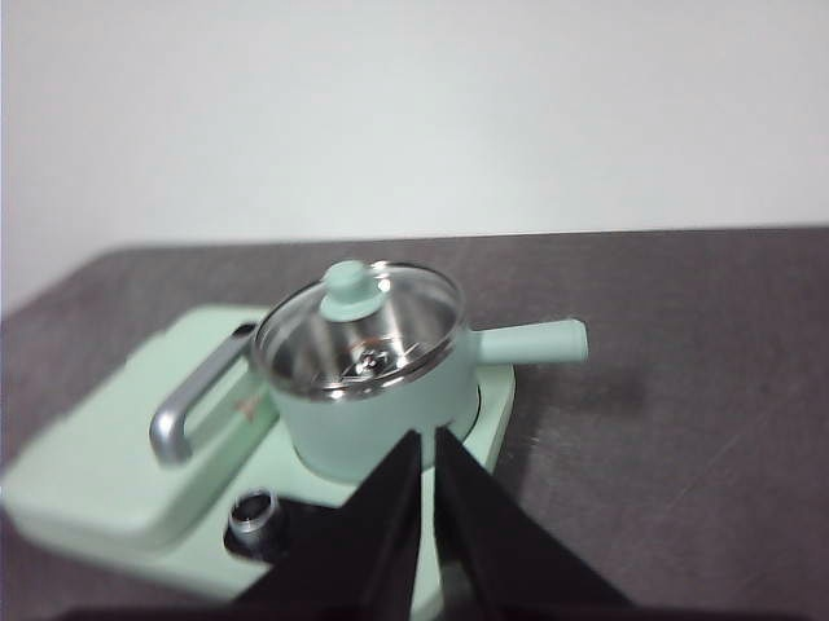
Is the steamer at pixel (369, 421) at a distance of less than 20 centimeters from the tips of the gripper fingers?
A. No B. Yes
A

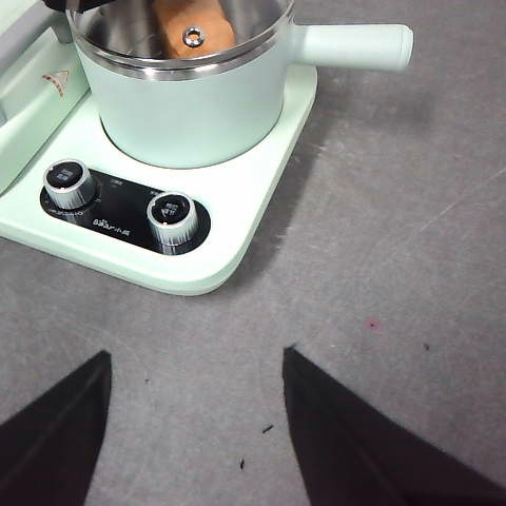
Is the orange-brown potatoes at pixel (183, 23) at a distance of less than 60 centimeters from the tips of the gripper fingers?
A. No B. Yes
B

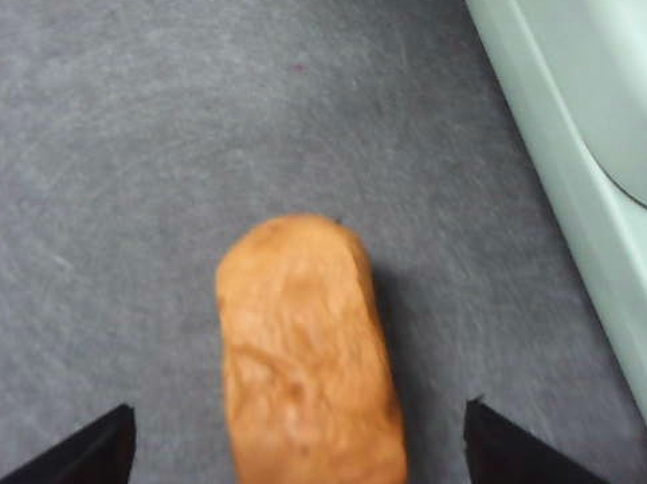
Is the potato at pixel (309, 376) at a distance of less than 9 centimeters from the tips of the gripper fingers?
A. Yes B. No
A

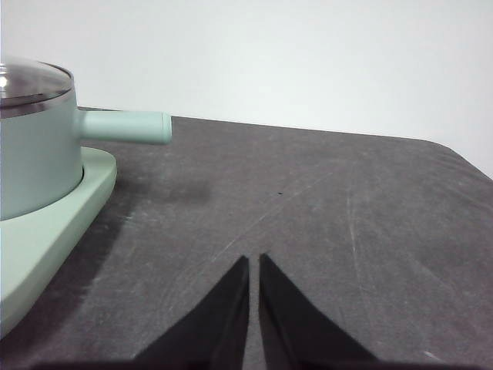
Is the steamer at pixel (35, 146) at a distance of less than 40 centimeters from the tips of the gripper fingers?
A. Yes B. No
A

